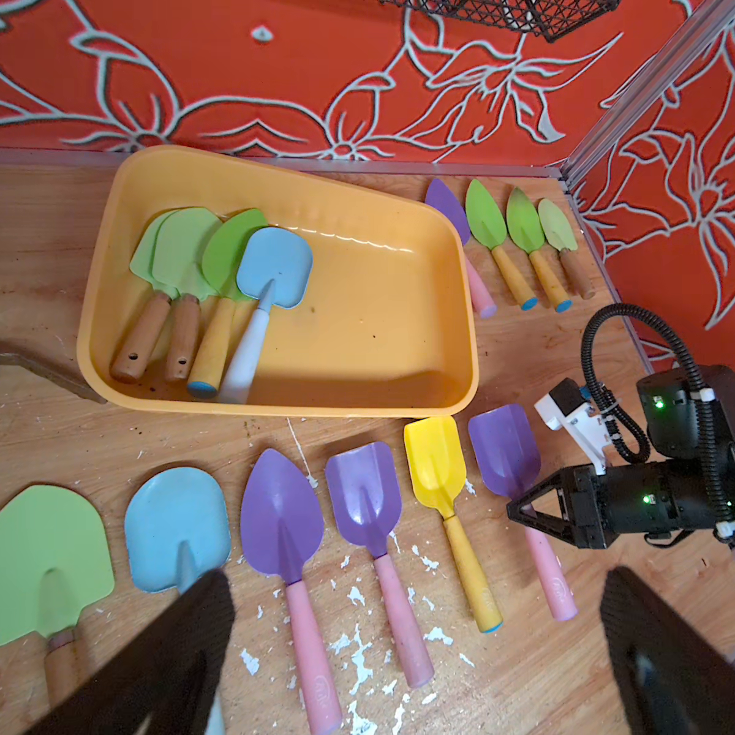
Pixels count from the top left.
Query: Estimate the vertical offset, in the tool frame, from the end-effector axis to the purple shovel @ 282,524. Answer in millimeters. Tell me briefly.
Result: The gripper should go 213 millimeters down.
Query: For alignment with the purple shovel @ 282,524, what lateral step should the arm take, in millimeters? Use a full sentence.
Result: Measured left/right from the fingertips, the purple shovel @ 282,524 sits 121 millimeters left.
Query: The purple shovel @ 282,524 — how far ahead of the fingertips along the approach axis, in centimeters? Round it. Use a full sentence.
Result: The forward offset of the purple shovel @ 282,524 from the gripper's fingertips along the tool axis is 21 centimeters.
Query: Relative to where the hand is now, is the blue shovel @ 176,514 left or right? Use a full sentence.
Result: The side of the gripper that the blue shovel @ 176,514 is on is the left.
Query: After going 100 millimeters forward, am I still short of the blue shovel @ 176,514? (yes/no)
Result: yes
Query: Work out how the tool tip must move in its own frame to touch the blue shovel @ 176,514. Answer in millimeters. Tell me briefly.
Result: Shift 200 millimeters left, 181 millimeters down and 191 millimeters forward.
